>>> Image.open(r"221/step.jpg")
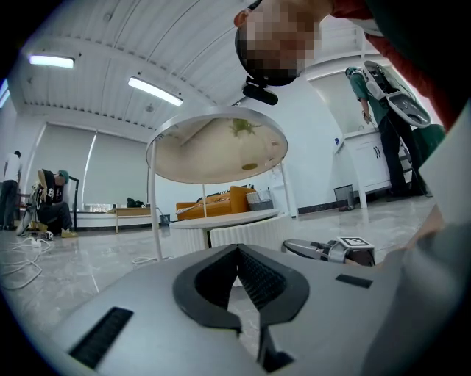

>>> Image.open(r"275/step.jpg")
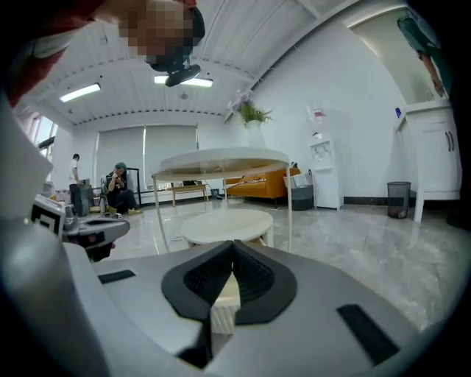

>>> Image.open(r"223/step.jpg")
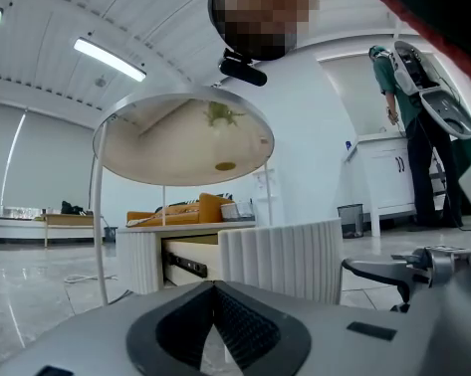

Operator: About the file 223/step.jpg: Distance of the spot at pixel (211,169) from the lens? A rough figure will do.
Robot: 0.6 m
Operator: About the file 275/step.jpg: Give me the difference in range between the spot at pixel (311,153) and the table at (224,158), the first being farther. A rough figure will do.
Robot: 0.9 m
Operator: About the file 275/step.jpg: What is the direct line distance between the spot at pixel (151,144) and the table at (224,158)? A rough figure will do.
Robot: 3.9 m
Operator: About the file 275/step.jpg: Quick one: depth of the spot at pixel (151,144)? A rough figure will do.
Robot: 2.8 m
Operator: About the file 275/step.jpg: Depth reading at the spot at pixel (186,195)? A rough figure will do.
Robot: 3.2 m
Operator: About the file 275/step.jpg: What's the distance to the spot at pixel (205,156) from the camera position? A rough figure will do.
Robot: 0.2 m
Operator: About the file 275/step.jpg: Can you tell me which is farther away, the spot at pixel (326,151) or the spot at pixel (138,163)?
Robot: the spot at pixel (138,163)
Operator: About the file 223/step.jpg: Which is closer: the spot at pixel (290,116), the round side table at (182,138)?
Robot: the round side table at (182,138)
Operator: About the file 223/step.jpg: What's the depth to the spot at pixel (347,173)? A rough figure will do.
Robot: 1.5 m
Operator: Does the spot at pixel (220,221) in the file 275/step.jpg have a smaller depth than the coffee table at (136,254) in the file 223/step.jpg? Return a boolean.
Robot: false
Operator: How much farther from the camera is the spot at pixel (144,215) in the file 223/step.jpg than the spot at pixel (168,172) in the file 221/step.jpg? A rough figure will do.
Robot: 1.8 m
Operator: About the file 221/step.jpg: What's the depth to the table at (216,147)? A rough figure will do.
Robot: 0.4 m
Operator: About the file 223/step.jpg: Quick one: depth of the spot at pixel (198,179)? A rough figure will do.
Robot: 0.7 m
